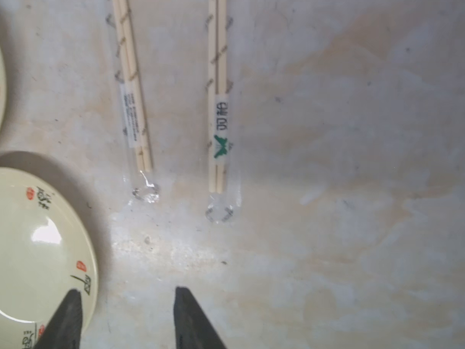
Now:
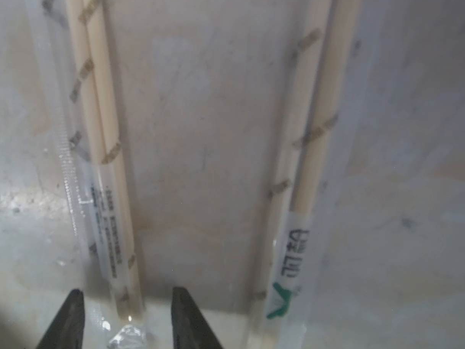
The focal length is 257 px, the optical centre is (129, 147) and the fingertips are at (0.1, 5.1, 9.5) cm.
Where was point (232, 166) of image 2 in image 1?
[187, 77]
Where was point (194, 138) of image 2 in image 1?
[169, 67]
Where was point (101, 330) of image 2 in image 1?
[129, 184]
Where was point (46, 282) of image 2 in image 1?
[101, 156]
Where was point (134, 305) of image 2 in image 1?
[146, 159]
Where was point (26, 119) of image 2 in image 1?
[96, 68]
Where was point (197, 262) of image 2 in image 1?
[177, 134]
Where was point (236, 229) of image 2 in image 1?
[194, 112]
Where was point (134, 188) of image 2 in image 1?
[143, 96]
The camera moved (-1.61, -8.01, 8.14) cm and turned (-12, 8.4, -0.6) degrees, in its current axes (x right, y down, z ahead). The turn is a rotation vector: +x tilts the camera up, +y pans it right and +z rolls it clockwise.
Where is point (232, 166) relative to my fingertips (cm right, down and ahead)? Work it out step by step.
Same point in image 1: (187, 77)
Lens distortion: small
Corrected for the turn = (187, 77) rotated by (12, -8.4, 0.6) degrees = (152, 18)
Shift in y = 18 - 166 = -148 px
Pixels from centre = 18 - 147 = -129 px
Depth = (focal length * move down - pixels from centre * move ahead) / shift = (257 * (-8.01) - (-129) * 8.14) / (-148) = (-2058.57 - (-1050.06)) / (-148) = -1008.51 / (-148) = 6.8 cm
Right of the camera = (x - centre x) * depth / focal length = (232 - 129) * 6.8 / 257 = 2.7 cm
Down from the camera = (y - centre y) * depth / focal length = (166 - 147) * 6.8 / 257 = 0.5 cm
From the fingertips = (right, down, depth) - fingertips = (2.7, 0.5, 6.8) - (0.1, 5.1, 9.5) = (2.6, -4.6, -2.7) cm
Would the fingertips close on that exact spot? no
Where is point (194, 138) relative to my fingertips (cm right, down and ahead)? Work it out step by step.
Same point in image 1: (169, 67)
Lens distortion: small, but non-square pixels can throw off triangulation
Depth by eye: about 7.6 cm
Right of the camera = (x - centre x) * depth / focal length = (194 - 129) * 7.6 / 257 = 1.9 cm
Down from the camera = (y - centre y) * depth / focal length = (138 - 147) * 7.6 / 257 = -0.3 cm
From the fingertips = (right, down, depth) - fingertips = (1.9, -0.3, 7.6) - (0.1, 5.1, 9.5) = (1.8, -5.4, -1.9) cm
Would the fingertips close on that exact spot? no
